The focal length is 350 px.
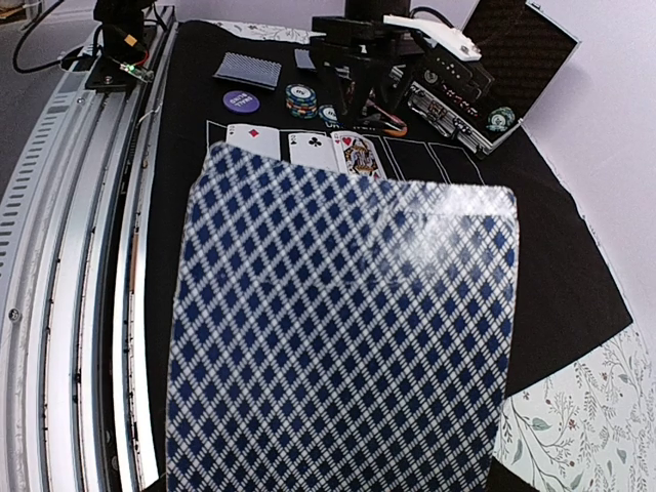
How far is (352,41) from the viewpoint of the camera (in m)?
0.242

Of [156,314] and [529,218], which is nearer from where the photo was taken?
[156,314]

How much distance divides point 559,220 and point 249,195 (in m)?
0.591

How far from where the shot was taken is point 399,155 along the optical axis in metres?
0.441

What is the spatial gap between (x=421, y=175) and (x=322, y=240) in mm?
400

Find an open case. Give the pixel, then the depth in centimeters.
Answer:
(492, 62), 56.3 centimeters

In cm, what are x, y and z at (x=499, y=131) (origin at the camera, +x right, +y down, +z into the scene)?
(29.7, -19.7, 54.1)

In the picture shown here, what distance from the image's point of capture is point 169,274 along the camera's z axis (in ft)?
0.814

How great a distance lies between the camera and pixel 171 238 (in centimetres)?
26.4

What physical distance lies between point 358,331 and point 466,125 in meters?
0.500

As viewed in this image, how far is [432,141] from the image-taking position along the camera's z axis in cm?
48.5

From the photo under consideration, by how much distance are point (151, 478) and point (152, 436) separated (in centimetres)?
3.1

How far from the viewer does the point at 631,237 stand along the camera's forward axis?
1.510 ft

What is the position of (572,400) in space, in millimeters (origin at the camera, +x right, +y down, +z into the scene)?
(287, 185, 315)

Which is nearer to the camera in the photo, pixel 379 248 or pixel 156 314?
pixel 379 248

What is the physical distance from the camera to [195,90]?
1.237 feet

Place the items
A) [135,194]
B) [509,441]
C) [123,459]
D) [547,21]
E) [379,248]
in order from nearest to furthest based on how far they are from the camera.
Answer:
[379,248]
[123,459]
[509,441]
[135,194]
[547,21]

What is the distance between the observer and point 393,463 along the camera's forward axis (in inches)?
2.11
